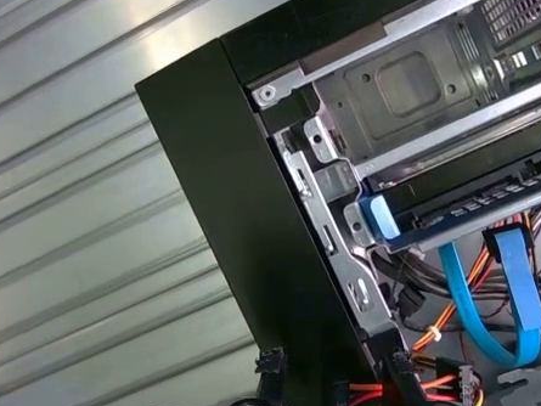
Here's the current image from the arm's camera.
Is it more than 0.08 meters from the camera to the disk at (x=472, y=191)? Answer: Yes
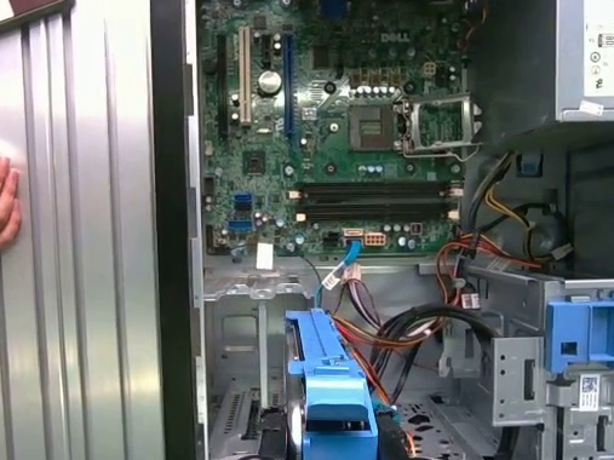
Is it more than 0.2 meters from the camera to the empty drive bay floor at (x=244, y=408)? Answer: Yes
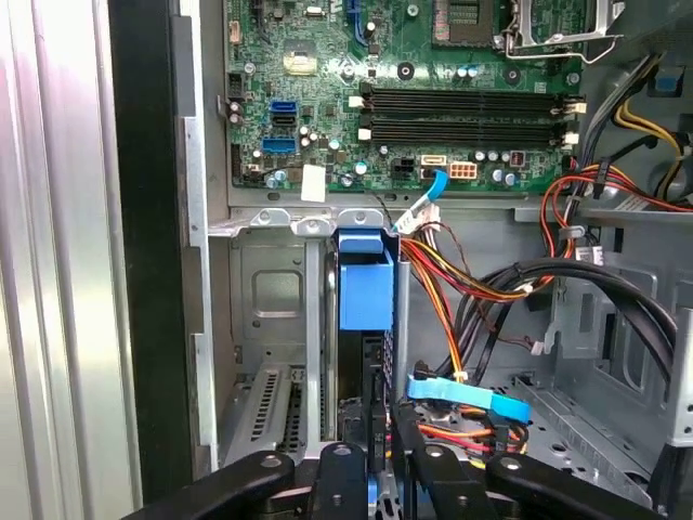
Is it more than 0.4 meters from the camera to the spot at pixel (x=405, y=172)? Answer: No
